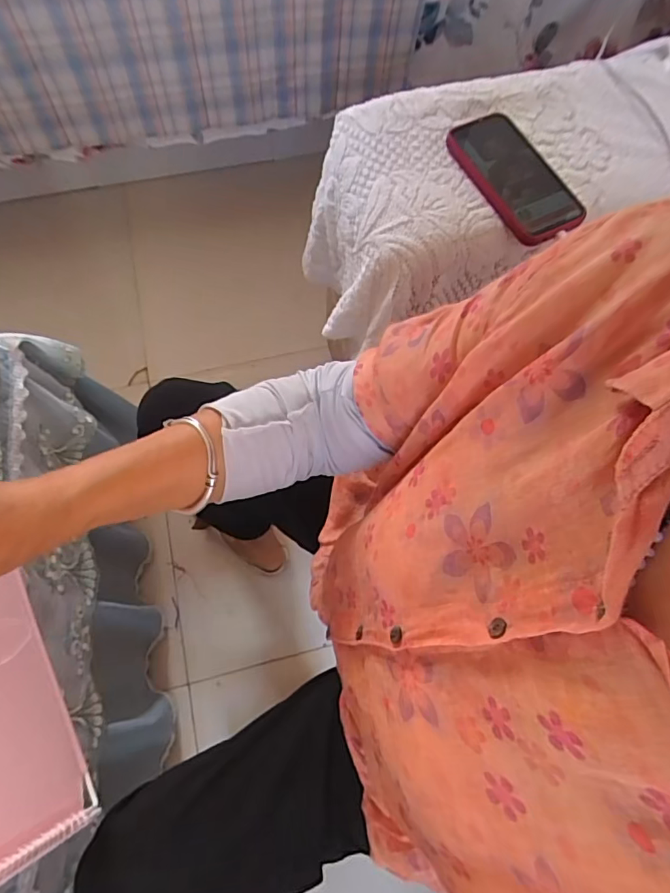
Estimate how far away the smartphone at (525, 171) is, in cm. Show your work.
Edge pixels: (463, 123), (558, 234)
True size across the view ≈ 15.9 cm
Apparent size = sqrt((558 - 463)^2 + (234 - 123)^2) = 146 px
Focal length ≈ 500 px
Distance from the camera = focal length * true size / apparent size = 500 * 15.9 / 146 = 54.5 cm
